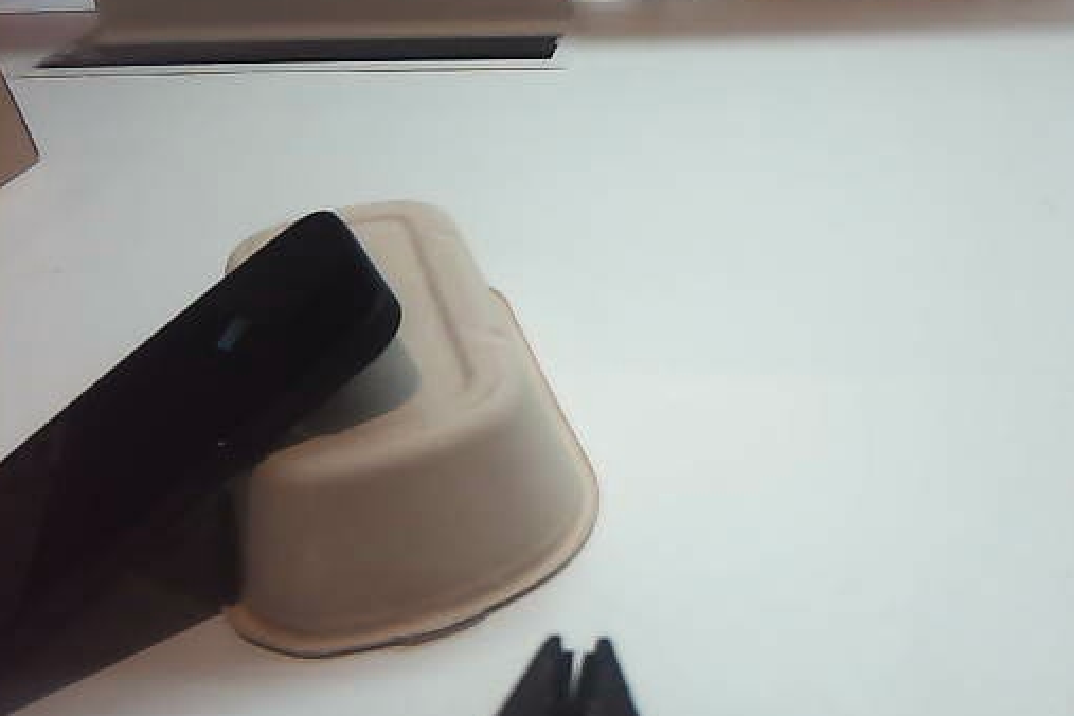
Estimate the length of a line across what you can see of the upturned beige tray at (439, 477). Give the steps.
Physical size: about 12.0 cm
Edges: (363, 648), (495, 291)
Apparent size = sqrt((495 - 363)^2 + (648 - 291)^2) = 381 px
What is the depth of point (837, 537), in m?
0.29
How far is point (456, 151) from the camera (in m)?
0.54
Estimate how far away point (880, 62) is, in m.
0.62
